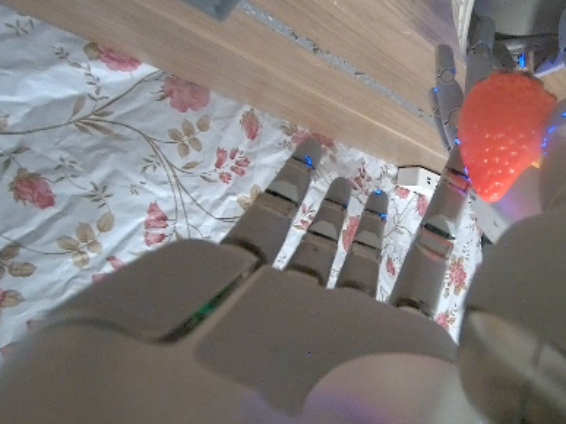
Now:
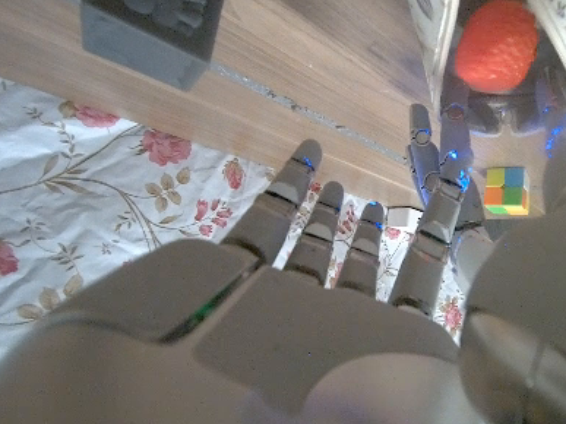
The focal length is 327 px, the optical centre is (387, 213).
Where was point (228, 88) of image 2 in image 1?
[252, 28]
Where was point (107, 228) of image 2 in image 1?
[134, 170]
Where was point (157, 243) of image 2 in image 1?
[179, 189]
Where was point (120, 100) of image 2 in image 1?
[144, 41]
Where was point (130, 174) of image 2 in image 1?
[153, 119]
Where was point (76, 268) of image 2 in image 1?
[107, 205]
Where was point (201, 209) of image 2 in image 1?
[220, 157]
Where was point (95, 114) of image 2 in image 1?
[118, 57]
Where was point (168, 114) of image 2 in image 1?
[190, 58]
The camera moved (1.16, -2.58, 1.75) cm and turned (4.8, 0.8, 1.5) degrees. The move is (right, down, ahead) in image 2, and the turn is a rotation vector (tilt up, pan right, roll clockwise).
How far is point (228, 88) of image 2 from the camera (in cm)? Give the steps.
In image 1: (252, 28)
Lens distortion: small, but non-square pixels can throw off triangulation
Estimated depth ≈ 32.2 cm
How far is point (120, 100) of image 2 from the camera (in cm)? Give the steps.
In image 1: (144, 41)
Lens distortion: small, but non-square pixels can throw off triangulation
Estimated depth ≈ 38.3 cm
